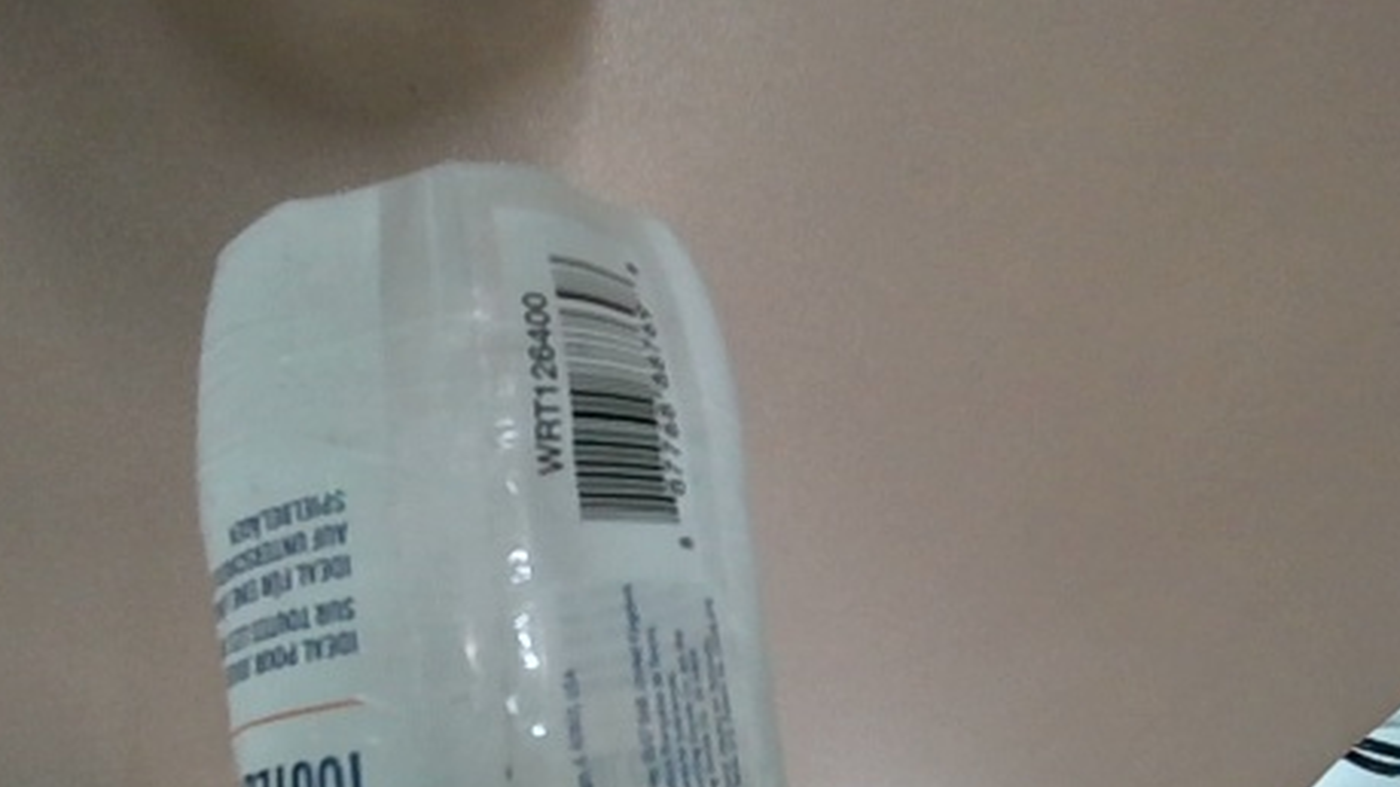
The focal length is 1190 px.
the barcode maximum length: 2.9 cm
